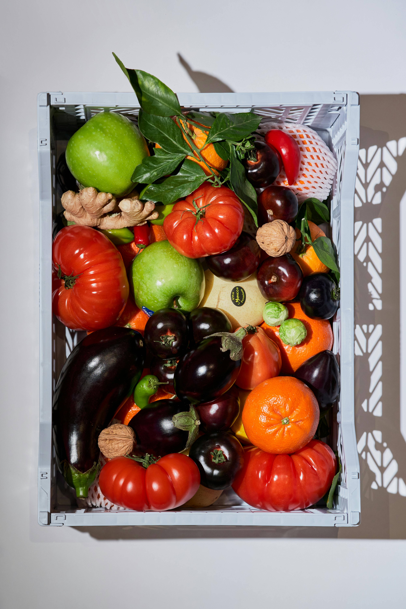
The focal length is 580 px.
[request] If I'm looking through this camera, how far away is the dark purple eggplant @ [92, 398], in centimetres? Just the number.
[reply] 55.1
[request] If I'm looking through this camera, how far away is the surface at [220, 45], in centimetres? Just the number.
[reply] 64.6
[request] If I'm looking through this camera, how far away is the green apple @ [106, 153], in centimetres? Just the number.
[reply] 54.0
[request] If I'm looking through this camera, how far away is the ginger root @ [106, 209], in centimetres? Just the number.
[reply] 55.8
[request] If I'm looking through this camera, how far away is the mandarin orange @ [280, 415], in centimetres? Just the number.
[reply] 51.5
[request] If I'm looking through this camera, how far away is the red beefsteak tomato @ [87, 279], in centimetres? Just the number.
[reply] 54.4
